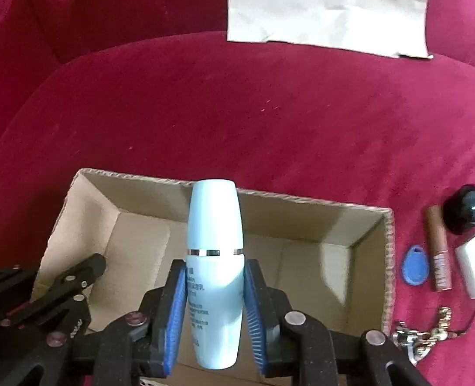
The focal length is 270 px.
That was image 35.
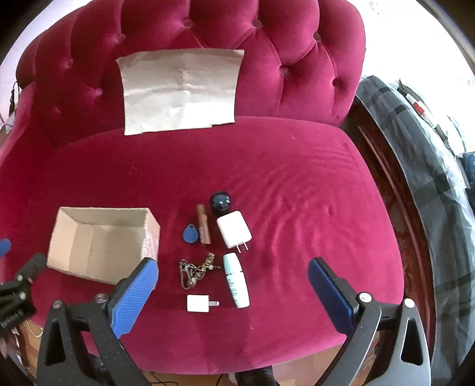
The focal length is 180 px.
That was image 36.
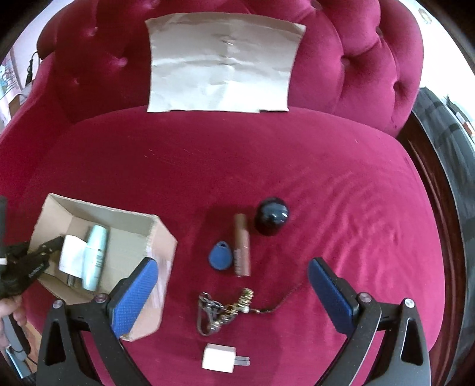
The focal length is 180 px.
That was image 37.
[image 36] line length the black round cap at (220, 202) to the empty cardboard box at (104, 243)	0.243 metres
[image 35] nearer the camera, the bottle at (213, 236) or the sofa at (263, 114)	the bottle
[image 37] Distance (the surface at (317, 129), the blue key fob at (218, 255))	0.301 metres
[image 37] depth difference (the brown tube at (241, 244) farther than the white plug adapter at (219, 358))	0.069 metres
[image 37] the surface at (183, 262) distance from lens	0.206 metres
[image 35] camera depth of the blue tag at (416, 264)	0.182 metres
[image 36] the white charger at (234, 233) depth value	0.298 metres
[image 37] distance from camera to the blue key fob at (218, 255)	0.208 metres
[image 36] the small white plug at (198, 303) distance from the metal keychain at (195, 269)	0.059 metres
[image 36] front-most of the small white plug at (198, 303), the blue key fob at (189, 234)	the small white plug
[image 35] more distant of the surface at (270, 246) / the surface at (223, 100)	the surface at (223, 100)
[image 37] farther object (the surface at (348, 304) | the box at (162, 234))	the box at (162, 234)
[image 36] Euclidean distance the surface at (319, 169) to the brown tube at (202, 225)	0.304 metres
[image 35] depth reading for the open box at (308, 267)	0.193 metres
